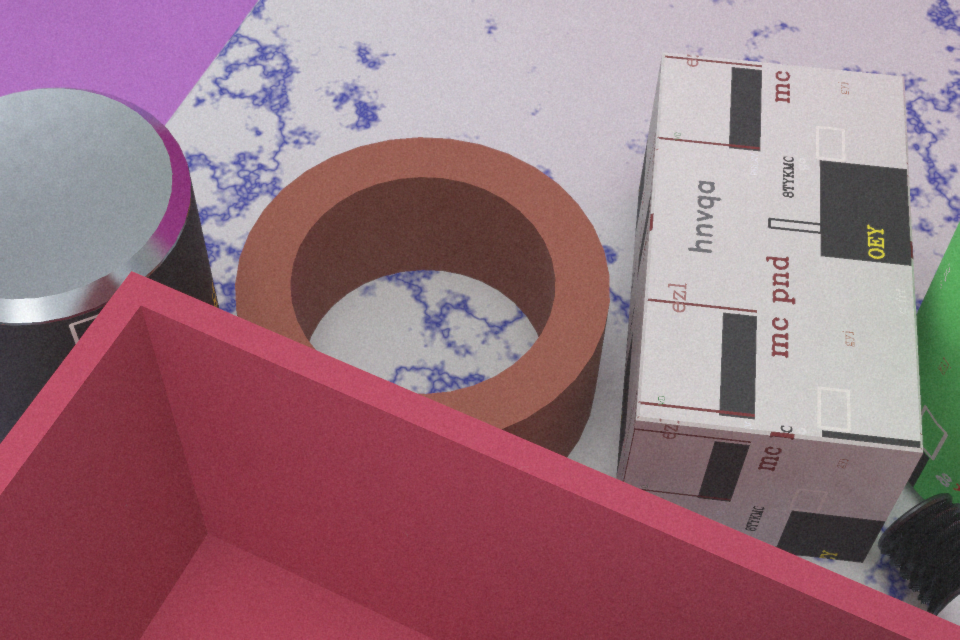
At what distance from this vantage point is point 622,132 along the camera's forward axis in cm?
53.0

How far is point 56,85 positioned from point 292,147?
118.6 cm

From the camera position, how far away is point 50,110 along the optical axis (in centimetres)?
38.5

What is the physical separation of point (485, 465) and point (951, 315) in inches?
5.76

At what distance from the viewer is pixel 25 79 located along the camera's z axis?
5.348 feet

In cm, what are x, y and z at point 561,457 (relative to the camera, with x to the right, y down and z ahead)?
(1.7, 2.9, 32.1)

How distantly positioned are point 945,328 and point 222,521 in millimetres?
205

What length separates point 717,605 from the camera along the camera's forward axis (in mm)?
327

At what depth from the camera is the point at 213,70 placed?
542 mm

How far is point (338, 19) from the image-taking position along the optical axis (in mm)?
557

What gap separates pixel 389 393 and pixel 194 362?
0.05 metres

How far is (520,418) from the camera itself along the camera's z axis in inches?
16.11

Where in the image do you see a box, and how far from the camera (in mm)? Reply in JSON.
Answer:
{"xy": [774, 304], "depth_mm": 408}

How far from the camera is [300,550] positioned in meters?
0.41

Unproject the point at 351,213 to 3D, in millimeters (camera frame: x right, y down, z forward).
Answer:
(-39, -32, 458)

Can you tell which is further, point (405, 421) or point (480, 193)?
point (480, 193)

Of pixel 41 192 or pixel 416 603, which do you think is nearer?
pixel 41 192

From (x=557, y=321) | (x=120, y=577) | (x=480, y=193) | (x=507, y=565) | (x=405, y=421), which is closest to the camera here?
(x=405, y=421)
